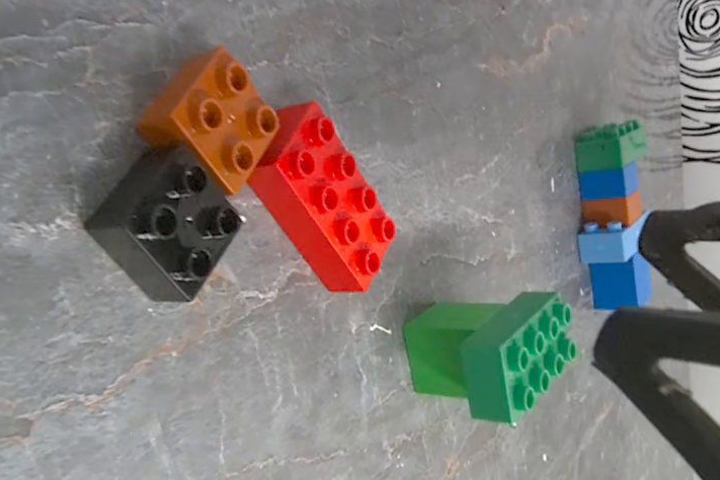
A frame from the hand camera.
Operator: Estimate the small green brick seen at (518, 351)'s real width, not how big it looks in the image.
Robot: Something like 36 mm.
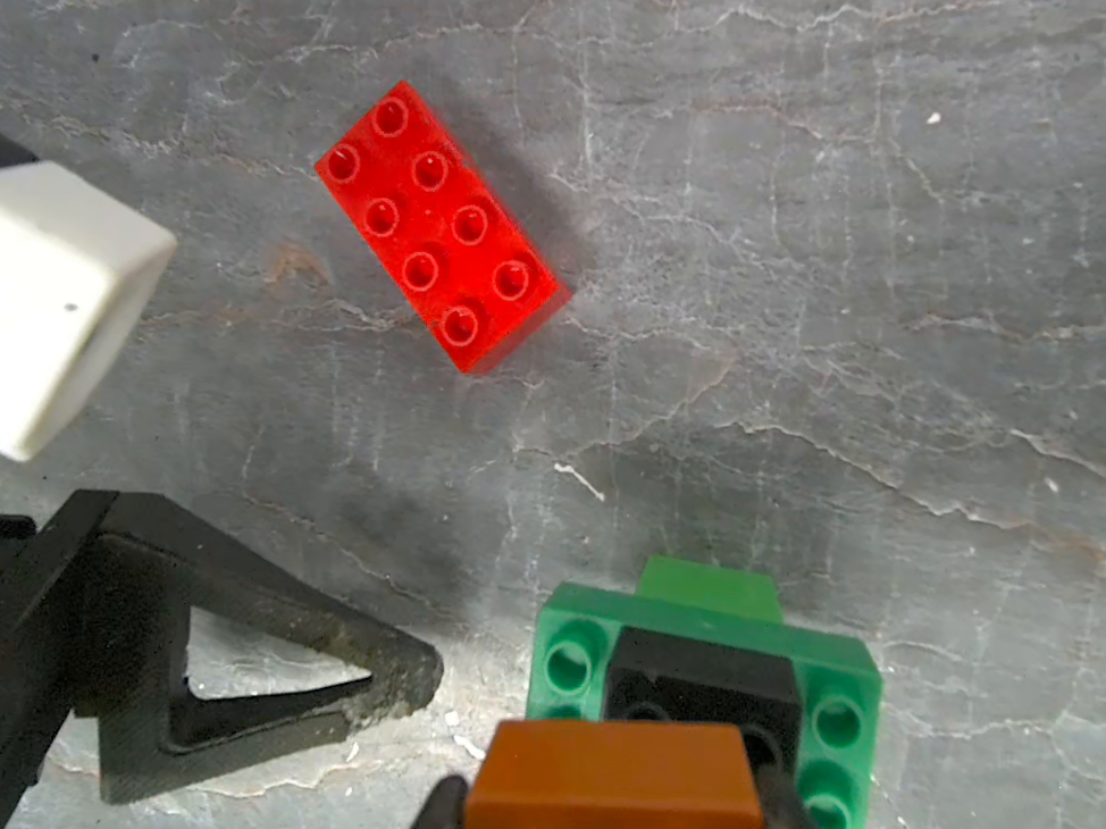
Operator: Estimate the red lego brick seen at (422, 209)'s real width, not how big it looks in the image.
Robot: Something like 32 mm.
